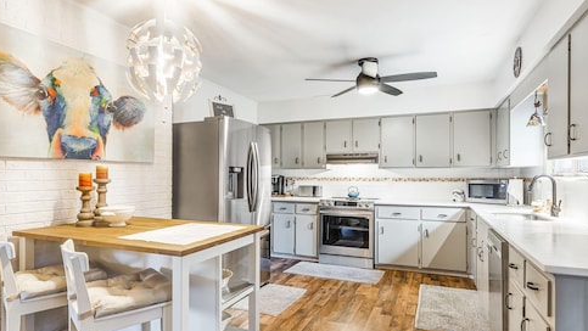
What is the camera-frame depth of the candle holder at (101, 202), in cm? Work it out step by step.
Opposite edges: (102, 178), (101, 226)
Actual size across the view ≈ 33.8 cm
Size in pixels = √((102 - 101)² + (226 - 178)²) = 48 px
Focal length ≈ 330 px
Depth = focal length · actual size / size in pixels = 330 · 33.8 / 48 = 232.4 cm
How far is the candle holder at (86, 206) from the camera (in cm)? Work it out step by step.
Opposite edges: (86, 186), (85, 226)
Actual size across the view ≈ 27.0 cm
Size in pixels = √((86 - 85)² + (226 - 186)²) = 40 px
Depth = focal length · actual size / size in pixels = 330 · 27.0 / 40 = 222.8 cm
